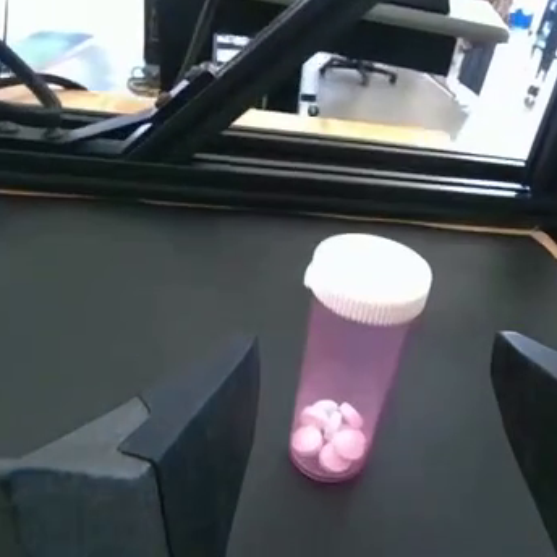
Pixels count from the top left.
Input: depth of the upright pink bottle at (352, 363)
Output: roughly 5 inches
